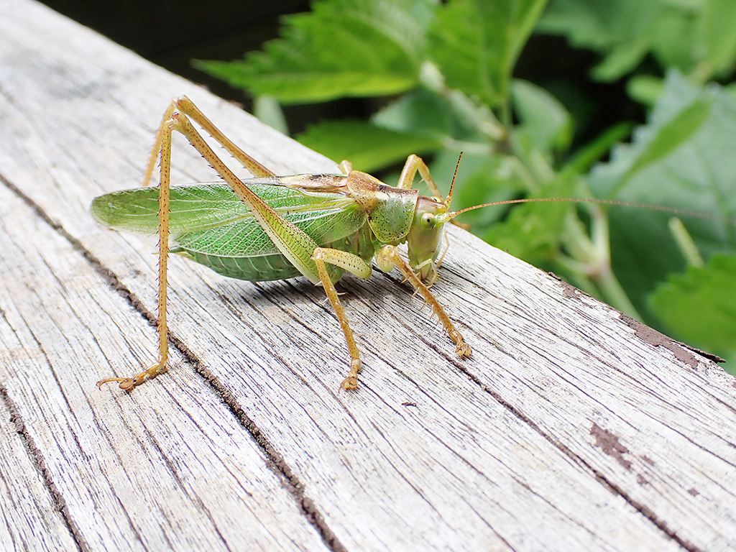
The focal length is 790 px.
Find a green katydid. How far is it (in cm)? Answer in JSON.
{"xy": [285, 225], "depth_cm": 9.7}
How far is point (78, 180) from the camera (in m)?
0.118
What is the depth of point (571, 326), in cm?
8.2
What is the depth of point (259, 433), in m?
0.077
